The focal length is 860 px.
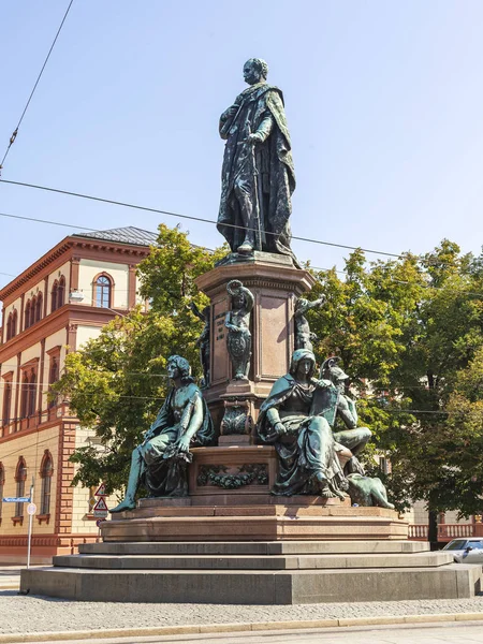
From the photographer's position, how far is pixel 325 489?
38.4ft

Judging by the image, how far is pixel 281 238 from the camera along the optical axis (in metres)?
14.9

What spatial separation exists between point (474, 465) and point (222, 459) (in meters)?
20.0

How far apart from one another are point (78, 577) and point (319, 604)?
9.79 ft

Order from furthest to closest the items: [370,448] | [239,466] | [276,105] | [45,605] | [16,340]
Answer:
[16,340] > [370,448] > [276,105] > [239,466] > [45,605]

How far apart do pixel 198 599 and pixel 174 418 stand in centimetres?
382

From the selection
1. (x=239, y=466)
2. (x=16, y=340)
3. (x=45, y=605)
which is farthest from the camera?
(x=16, y=340)

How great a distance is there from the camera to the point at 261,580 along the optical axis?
978 centimetres

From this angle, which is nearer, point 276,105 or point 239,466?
point 239,466

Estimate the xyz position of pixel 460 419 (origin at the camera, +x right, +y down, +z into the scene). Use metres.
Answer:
(7.43, 3.29, 29.23)

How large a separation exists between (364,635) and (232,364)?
238 inches

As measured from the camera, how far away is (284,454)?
12203mm

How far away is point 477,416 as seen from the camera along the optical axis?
28.4 meters

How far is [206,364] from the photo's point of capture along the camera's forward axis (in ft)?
47.5

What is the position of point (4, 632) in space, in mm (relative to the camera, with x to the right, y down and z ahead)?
(-2210, 2902, 8062)

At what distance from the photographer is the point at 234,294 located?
13617 millimetres

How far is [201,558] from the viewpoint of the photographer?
412 inches

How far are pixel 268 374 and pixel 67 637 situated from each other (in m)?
6.33

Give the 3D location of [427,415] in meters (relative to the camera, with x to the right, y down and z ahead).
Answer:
(6.97, 3.52, 32.31)

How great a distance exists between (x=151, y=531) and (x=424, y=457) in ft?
70.4

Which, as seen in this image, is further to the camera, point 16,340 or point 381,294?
point 16,340

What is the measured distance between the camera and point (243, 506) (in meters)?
11.8

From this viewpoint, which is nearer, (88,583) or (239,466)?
(88,583)
